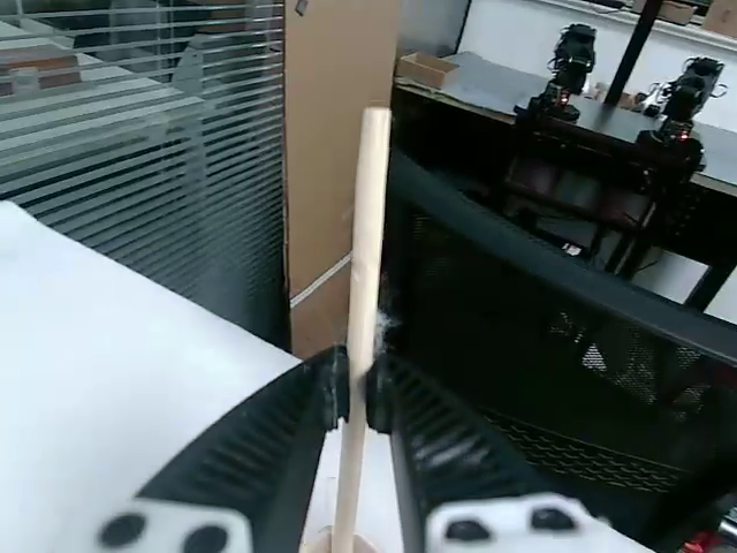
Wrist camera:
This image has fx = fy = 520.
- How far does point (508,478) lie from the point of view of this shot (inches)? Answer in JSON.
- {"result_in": 3.5}
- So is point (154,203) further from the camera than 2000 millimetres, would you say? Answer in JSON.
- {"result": false}
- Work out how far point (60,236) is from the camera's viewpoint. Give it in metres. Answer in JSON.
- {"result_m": 0.581}
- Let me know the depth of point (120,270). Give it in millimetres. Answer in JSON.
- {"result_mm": 557}
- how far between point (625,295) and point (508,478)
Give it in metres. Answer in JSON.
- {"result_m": 0.319}
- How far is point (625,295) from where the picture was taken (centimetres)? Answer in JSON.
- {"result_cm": 36.8}
